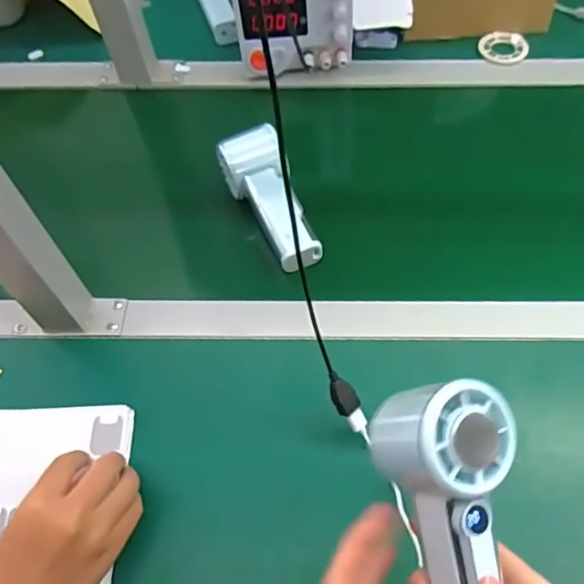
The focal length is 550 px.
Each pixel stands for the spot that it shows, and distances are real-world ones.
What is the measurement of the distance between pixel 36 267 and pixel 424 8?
544 mm

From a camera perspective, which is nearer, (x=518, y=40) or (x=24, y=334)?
(x=24, y=334)

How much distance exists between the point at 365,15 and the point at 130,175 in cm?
72.3

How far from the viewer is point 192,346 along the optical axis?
1.664 feet

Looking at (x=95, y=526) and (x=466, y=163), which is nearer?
(x=95, y=526)

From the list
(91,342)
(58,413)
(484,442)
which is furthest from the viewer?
(91,342)

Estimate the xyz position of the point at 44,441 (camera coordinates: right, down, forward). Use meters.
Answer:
(-0.197, 0.122, 0.448)

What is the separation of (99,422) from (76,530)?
0.12 m

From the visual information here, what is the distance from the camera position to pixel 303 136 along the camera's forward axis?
30.64 inches

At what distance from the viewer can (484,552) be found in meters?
0.25

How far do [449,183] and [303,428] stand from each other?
587 millimetres

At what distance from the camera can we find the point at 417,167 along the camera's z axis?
91.7 cm

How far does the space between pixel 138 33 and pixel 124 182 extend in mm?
636

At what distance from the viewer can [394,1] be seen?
2.346ft

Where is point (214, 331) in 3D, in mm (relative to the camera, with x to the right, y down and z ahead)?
(-68, 39, 510)

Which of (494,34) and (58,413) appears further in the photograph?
(494,34)

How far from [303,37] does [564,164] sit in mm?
413

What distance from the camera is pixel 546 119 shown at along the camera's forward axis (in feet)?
2.67

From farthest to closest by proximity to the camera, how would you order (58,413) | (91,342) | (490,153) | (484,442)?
(490,153) → (91,342) → (58,413) → (484,442)

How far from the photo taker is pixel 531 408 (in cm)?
43.7

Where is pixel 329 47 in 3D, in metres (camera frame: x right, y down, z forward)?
(0.047, -0.270, 0.692)

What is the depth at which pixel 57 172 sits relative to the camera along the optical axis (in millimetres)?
1243

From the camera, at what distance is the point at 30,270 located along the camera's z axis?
45.4 centimetres
